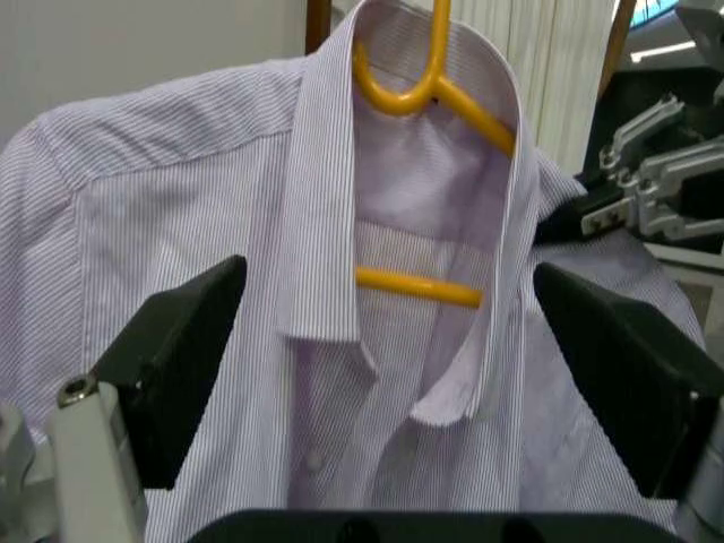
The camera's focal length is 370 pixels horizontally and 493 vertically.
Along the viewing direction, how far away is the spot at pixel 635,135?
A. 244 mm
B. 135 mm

A.

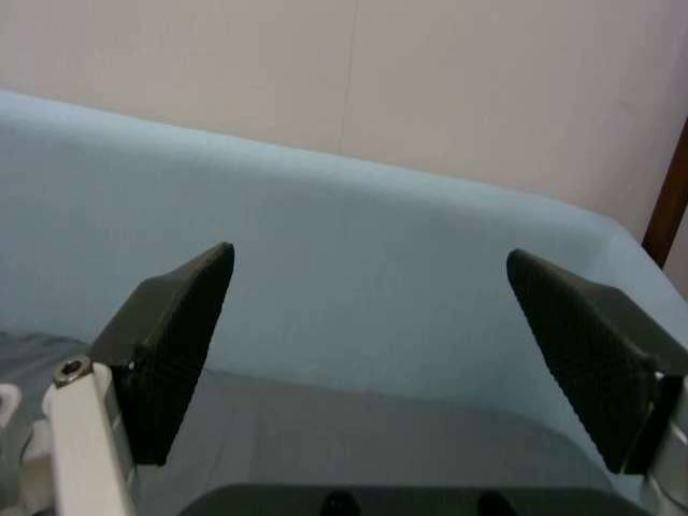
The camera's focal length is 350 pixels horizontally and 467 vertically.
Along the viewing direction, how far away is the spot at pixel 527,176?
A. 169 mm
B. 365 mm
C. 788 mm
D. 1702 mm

C.

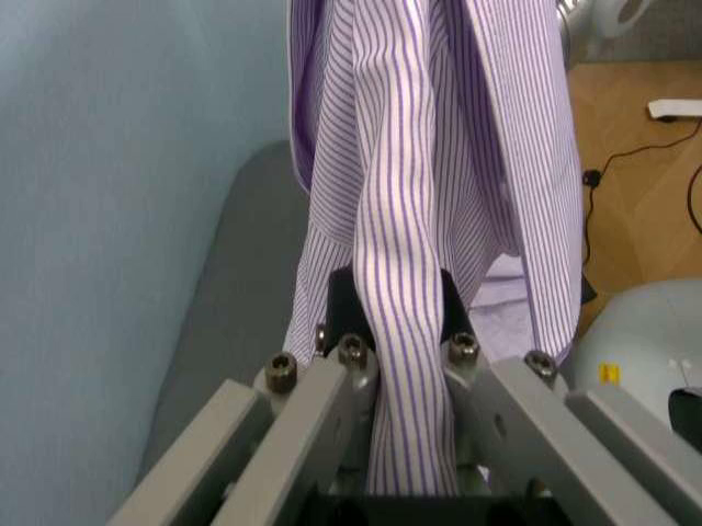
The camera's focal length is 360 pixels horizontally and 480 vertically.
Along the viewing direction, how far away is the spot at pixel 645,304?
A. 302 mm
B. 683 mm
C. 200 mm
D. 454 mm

B.

